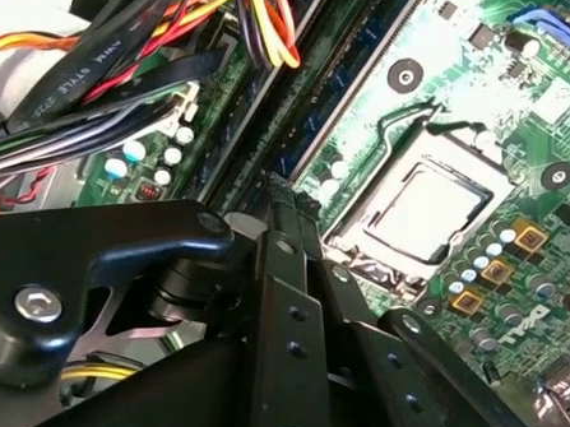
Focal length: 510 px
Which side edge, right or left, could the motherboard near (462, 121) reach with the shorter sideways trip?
right
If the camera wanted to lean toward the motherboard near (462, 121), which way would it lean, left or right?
right
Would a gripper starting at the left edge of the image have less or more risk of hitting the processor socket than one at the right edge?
less
